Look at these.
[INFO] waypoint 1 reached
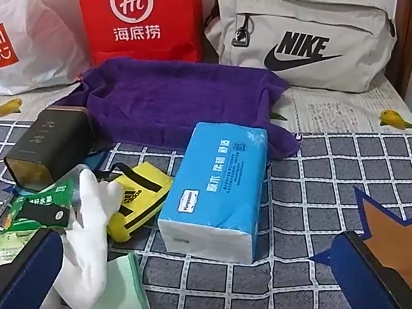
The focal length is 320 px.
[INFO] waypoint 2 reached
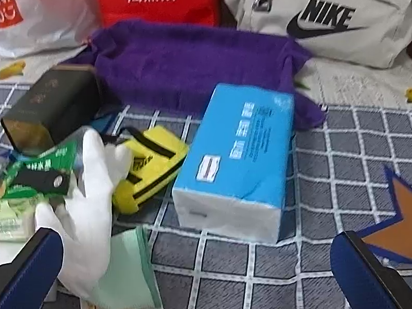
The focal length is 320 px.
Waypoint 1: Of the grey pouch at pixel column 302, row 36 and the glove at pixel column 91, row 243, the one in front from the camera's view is the glove.
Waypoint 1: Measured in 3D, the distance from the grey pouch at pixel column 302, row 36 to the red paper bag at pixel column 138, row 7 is 0.307m.
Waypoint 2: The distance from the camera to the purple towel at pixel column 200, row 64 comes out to 0.493m.
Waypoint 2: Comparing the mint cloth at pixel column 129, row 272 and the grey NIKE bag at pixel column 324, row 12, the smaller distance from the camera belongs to the mint cloth.
